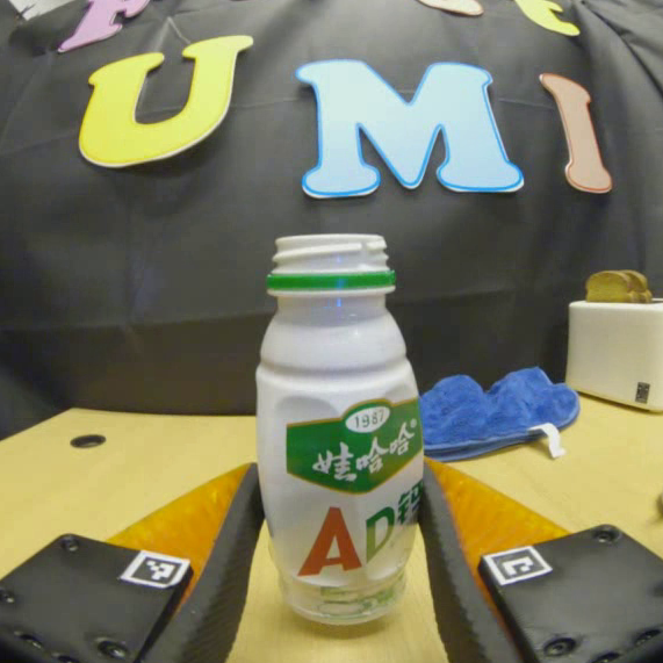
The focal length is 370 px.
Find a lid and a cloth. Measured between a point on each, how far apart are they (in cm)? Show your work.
Lid: at (322, 260), depth ≈ 10.1 cm
Cloth: at (476, 420), depth ≈ 39.9 cm
Difference in the image plane ≈ 24.5 cm
Depth difference = 39.9 - 10.1 = 29.8 cm
Straight-line distance = √(difference in the image plane² + depth difference²) = √(24.5² + 29.8²) = 38.6 cm
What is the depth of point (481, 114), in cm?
56.8
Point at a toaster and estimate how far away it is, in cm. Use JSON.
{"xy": [632, 339], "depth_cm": 40.4}
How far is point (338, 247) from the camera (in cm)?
10.1
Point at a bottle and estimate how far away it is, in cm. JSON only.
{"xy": [337, 386], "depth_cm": 9.4}
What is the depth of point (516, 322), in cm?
58.5
